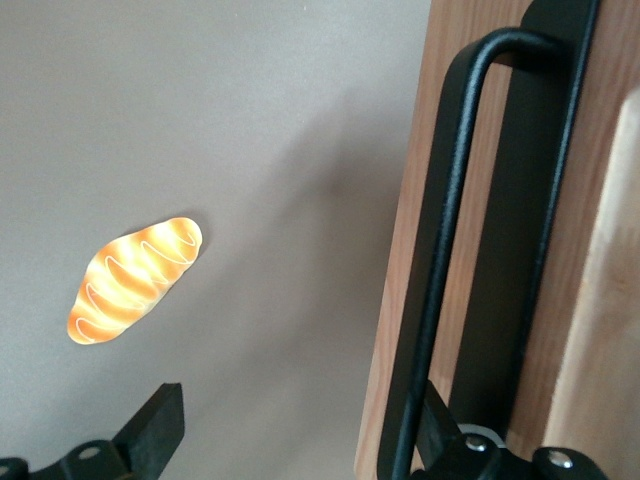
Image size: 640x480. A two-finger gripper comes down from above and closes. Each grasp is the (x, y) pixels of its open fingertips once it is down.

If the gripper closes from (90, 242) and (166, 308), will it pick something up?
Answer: Yes

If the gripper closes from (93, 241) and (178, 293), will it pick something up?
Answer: Yes

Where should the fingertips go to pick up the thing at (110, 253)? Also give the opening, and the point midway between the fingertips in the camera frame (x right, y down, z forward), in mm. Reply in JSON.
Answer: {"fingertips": [[92, 240], [174, 301]], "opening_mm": 84, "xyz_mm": [-163, 22, 335]}

